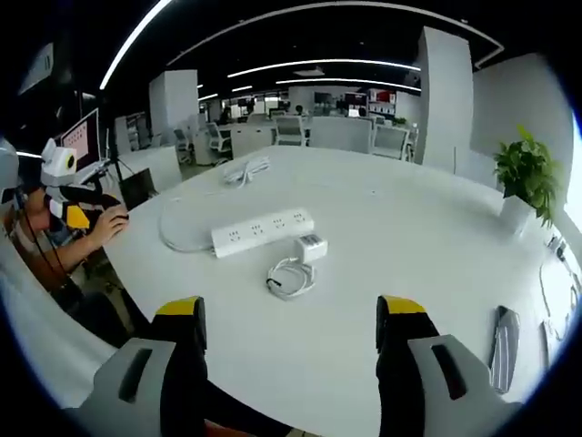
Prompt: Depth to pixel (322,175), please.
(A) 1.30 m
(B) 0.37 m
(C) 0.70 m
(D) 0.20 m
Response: C

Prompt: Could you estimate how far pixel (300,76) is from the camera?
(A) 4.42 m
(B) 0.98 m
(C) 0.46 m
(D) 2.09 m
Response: A

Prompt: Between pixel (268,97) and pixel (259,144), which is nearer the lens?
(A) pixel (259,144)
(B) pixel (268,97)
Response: A

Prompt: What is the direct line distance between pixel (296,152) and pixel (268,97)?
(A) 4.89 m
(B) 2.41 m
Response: A

